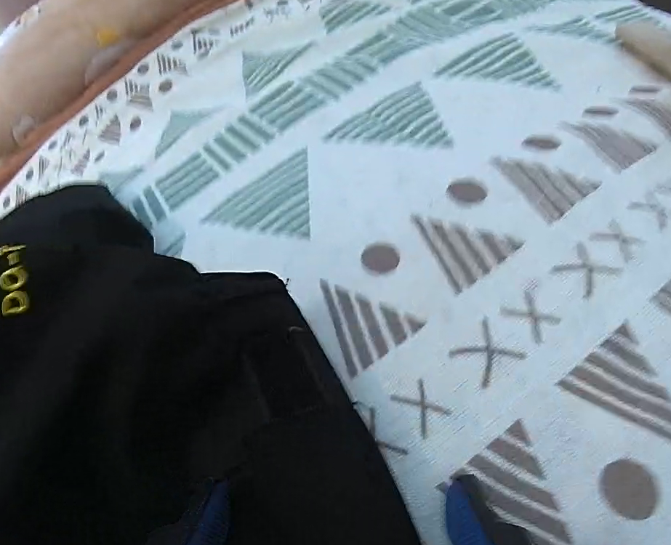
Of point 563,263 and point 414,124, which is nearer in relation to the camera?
point 563,263

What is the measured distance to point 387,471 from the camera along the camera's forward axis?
11.6cm

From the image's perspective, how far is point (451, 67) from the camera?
0.254 meters

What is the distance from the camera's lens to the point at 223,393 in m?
0.130

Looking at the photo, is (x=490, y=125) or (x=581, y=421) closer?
(x=581, y=421)

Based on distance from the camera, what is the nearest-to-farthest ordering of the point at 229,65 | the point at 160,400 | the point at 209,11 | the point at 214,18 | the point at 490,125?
the point at 160,400
the point at 490,125
the point at 229,65
the point at 214,18
the point at 209,11

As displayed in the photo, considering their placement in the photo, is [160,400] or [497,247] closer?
[160,400]

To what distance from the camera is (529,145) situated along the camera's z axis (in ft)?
0.609

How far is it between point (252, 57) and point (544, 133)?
0.899 ft

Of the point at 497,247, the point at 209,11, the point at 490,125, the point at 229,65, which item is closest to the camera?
the point at 497,247

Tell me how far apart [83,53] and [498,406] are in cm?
80.3

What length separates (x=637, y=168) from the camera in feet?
0.514

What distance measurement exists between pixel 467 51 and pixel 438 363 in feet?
0.732

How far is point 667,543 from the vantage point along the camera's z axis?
2.90 inches

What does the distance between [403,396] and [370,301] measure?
4.2 cm

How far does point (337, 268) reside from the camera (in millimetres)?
181

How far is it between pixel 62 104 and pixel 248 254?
67.0 cm

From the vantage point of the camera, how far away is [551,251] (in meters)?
0.145

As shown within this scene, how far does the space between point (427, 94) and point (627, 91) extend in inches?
4.51

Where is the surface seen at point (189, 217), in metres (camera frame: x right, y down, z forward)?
(-0.084, -0.034, 0.251)

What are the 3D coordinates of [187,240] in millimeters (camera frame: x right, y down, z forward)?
(-81, -20, 236)

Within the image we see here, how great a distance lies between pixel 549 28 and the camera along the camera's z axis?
260 mm

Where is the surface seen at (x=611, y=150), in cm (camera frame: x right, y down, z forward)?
(12.0, -6.1, 16.7)
